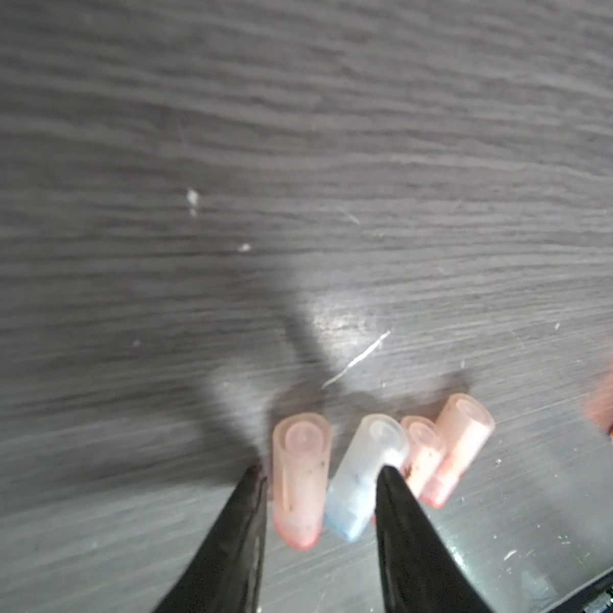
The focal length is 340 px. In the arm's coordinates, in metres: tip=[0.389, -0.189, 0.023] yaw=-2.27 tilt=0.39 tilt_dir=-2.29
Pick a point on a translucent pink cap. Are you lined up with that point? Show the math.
Translucent pink cap: pixel (301, 435)
Spot straight below the gripper: (315, 490)
Error right in the image ≈ -0.002 m
Error up in the image ≈ 0.017 m
Image right, in the arm's axes = (cos(yaw), sin(yaw)) = (cos(-2.27), sin(-2.27)) = (-0.644, -0.765)
Image up, in the arm's axes = (-sin(yaw), cos(yaw)) = (0.765, -0.644)
Move = error right · image right + error up · image up = -0.002 · (-0.644, -0.765) + 0.017 · (0.765, -0.644) = (0.014, -0.009) m
Target = tip + move = (0.389, -0.189) + (0.014, -0.009) = (0.403, -0.198) m
Distance to move = √(0.014² + (-0.009)²) = 0.017 m
Lined up (within 0.02 m)? 0.017 < 0.02, so yes
